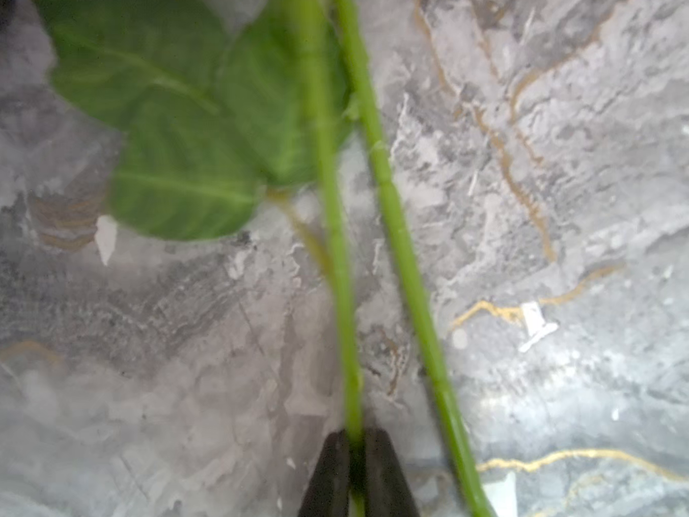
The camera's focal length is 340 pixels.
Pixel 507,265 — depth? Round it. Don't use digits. Nine centimetres.
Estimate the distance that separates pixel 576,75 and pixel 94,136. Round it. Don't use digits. Twelve centimetres.
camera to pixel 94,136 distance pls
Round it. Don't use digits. Nine centimetres.
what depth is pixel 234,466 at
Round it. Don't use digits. Ten centimetres.
